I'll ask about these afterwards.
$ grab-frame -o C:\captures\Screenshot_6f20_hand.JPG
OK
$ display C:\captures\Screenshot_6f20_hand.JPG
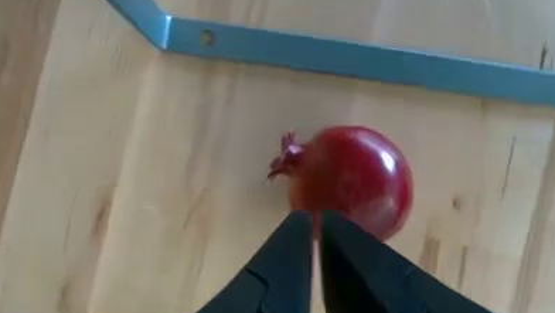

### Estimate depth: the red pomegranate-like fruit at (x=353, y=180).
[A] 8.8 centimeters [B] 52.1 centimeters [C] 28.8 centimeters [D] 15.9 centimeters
D

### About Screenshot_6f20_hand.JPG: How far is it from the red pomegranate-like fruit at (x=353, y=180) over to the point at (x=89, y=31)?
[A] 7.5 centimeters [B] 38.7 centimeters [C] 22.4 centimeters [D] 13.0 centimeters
D

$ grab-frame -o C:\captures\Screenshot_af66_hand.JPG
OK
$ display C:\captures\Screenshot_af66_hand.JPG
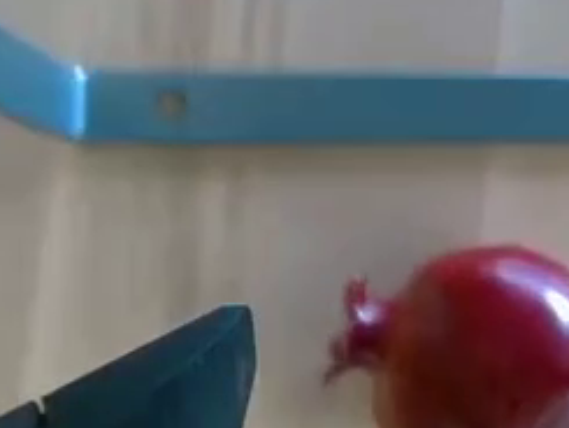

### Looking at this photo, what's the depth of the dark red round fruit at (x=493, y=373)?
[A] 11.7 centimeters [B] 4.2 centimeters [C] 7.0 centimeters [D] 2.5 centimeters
A

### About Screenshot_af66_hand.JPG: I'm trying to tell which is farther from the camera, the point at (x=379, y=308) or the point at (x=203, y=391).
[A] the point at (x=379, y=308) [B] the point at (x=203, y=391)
A

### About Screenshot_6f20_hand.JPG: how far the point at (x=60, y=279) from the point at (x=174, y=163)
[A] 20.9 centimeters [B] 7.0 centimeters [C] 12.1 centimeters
B

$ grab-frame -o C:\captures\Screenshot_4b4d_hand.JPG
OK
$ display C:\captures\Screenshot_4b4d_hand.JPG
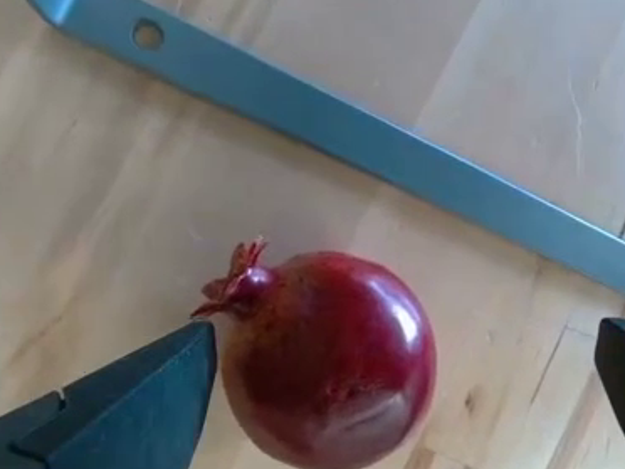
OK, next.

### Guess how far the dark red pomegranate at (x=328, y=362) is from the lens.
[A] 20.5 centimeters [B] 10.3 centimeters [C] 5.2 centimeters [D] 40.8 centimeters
B

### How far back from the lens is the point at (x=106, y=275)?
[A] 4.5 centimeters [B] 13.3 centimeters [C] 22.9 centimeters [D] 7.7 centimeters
B

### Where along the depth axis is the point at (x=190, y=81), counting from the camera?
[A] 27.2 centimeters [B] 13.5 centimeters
B

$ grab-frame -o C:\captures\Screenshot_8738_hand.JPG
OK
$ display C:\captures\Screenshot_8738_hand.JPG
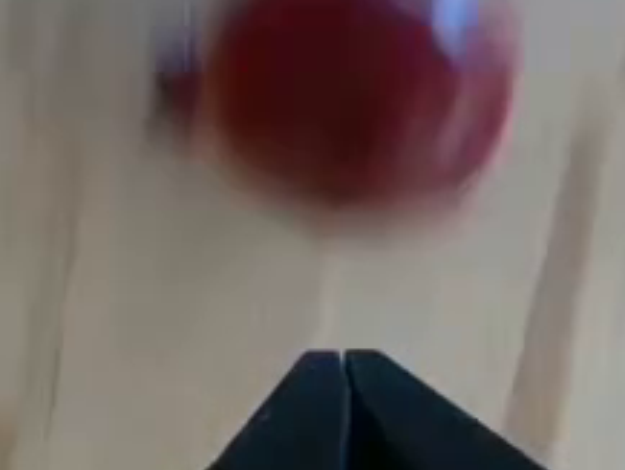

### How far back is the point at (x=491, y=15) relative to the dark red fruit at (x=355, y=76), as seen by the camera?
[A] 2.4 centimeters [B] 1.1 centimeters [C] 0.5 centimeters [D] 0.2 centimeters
A

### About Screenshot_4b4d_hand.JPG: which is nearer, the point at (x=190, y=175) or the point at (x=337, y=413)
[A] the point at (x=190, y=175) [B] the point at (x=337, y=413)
B

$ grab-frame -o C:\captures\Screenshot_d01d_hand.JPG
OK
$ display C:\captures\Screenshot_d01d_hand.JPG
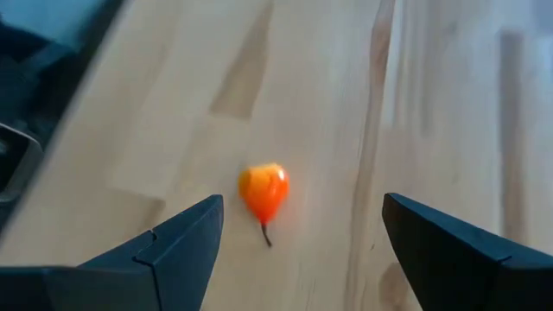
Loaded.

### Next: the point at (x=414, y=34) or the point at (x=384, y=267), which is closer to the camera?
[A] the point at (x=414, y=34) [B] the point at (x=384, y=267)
B

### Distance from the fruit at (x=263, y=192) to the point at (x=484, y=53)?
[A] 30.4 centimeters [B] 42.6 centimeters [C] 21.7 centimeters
C

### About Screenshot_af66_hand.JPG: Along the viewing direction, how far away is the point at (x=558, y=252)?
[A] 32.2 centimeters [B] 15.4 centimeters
B

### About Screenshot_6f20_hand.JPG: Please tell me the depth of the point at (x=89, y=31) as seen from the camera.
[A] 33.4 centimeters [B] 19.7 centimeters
B

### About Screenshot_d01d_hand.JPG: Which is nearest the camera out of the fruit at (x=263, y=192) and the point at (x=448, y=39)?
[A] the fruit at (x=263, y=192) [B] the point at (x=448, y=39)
A

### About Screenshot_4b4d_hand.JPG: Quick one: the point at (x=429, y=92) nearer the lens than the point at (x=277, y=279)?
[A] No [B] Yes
A

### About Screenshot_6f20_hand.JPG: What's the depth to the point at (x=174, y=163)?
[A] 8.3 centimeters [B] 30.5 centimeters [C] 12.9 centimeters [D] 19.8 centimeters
D

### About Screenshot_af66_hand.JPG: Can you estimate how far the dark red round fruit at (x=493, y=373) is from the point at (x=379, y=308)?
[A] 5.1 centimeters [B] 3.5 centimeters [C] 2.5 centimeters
C

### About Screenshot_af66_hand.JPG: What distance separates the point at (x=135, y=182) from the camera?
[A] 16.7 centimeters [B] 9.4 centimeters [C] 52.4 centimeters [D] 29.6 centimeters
A

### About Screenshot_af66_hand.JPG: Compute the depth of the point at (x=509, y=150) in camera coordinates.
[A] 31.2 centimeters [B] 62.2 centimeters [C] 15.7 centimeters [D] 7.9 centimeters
C

